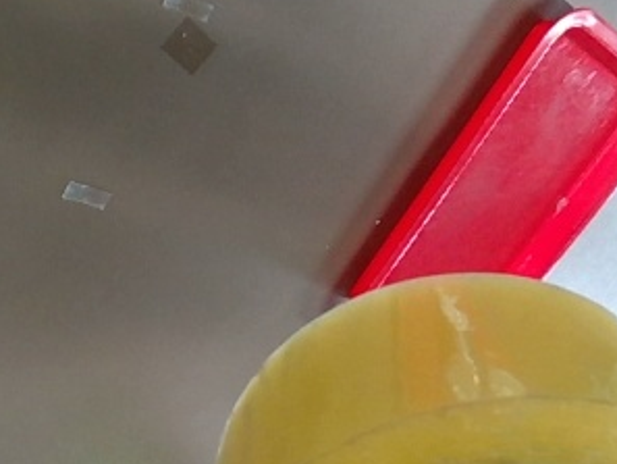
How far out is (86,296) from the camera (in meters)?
0.569

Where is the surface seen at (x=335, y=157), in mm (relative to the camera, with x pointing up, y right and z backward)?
(56, 21, -633)

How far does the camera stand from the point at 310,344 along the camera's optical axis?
0.153 meters

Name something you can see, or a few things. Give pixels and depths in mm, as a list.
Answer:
- tape (458,373): 126 mm

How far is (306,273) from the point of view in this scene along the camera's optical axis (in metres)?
0.702

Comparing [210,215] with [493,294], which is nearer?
[493,294]

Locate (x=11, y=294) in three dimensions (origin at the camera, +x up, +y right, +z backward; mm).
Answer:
(-42, -197, -530)

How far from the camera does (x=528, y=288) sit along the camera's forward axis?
5.99 inches

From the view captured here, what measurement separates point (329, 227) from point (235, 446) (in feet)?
1.761

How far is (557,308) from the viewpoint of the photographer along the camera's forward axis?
146 millimetres

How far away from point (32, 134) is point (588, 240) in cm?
71.6

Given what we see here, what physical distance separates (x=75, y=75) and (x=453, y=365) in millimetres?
388

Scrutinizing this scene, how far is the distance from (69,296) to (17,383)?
83 millimetres

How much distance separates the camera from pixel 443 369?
0.419 ft

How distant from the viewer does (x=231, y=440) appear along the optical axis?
154 millimetres

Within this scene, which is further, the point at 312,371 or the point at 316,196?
the point at 316,196

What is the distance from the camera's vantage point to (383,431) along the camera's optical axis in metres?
0.119

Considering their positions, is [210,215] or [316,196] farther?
[316,196]
